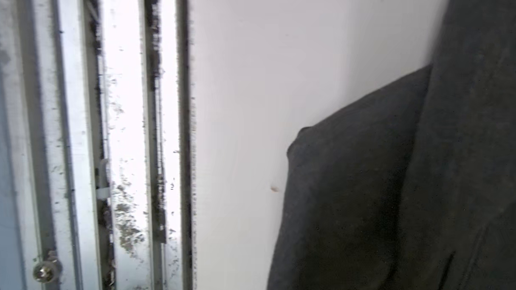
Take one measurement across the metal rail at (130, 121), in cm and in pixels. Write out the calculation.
Physical size ~ 2.4 cm
Opposite edges: (102, 123), (148, 121)
Size in the image = sqrt((148 - 102)**2 + (123 - 121)**2) = 46 px
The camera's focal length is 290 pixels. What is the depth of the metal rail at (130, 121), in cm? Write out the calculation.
Depth = focal length * physical size / size in the image = 290 * 2.4 / 46 = 15.1 cm
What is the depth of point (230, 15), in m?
0.155
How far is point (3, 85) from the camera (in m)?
0.144
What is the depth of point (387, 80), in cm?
17.1
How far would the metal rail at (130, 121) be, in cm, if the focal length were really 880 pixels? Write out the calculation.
Depth = focal length * physical size / size in the image = 880 * 2.4 / 46 = 45.9 cm
